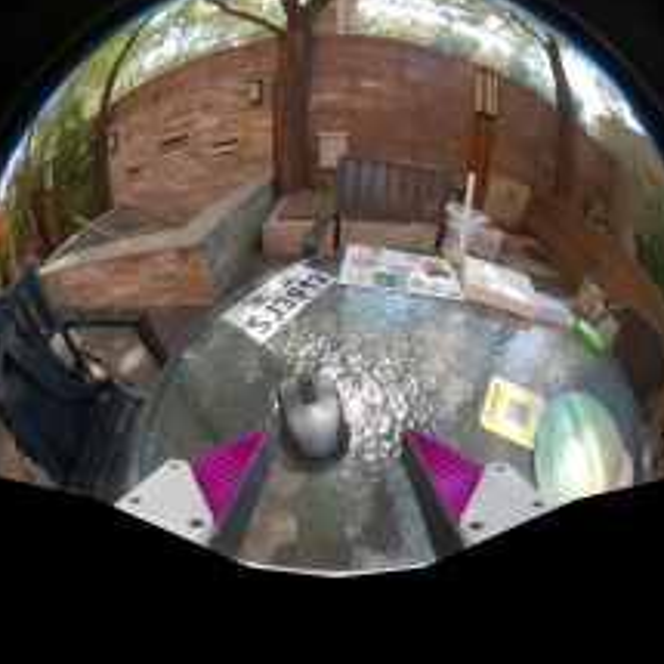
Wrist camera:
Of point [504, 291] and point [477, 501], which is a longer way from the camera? point [504, 291]
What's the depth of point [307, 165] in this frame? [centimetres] 273.6 cm
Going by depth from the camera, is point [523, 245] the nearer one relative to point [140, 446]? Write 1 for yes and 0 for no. 0
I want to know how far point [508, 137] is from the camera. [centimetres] 213.4 cm
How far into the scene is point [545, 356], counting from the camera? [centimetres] 31.5 cm
